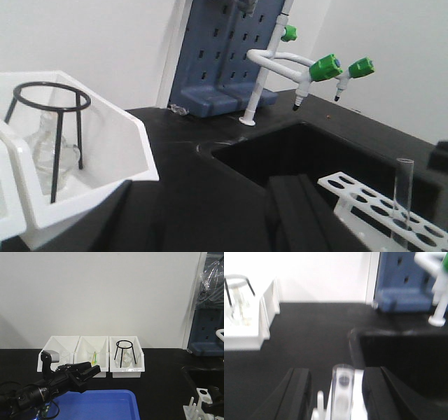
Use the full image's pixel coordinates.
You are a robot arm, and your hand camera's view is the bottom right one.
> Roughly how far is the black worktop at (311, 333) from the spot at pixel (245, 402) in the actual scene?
approximately 23.1 cm
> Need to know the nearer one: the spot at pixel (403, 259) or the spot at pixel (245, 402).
the spot at pixel (245, 402)
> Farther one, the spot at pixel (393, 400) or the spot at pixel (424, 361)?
the spot at pixel (424, 361)
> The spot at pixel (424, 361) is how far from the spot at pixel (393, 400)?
approximately 52.1 cm
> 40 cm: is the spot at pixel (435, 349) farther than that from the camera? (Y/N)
Y
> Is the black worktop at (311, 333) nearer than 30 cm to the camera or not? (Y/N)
N
